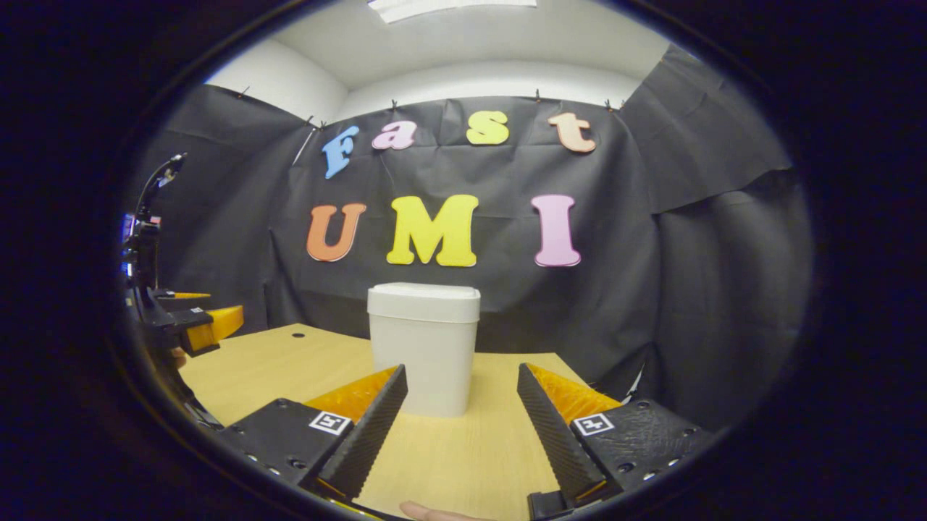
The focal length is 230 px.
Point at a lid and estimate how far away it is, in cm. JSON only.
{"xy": [429, 302], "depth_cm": 35.8}
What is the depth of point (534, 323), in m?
0.776
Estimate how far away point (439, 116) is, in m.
0.909
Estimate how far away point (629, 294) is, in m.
0.704
